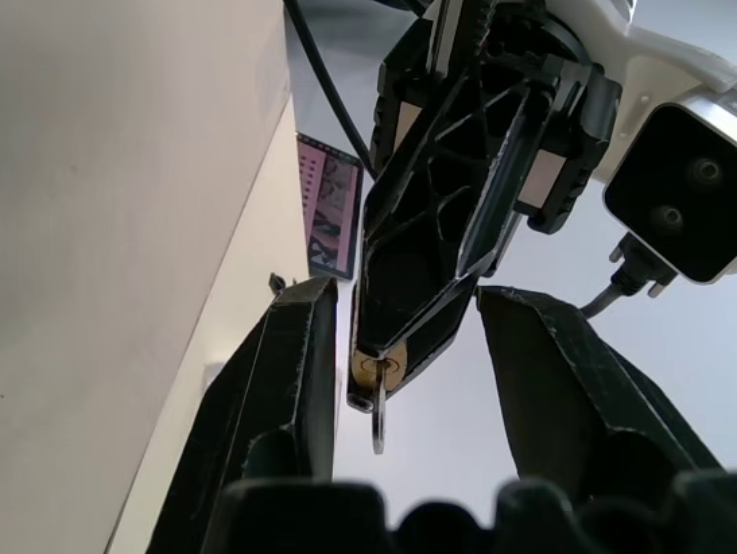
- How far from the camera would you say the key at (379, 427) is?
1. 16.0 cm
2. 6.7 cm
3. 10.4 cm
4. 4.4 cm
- 3. 10.4 cm
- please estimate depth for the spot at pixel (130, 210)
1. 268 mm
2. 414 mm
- 1. 268 mm
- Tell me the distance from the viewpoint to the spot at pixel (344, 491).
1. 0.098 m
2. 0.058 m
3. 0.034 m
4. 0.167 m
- 2. 0.058 m
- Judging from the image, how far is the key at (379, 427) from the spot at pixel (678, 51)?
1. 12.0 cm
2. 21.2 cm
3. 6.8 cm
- 1. 12.0 cm
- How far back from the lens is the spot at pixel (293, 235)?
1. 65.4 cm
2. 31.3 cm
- 1. 65.4 cm
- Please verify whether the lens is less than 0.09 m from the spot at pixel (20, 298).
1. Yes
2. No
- 2. No
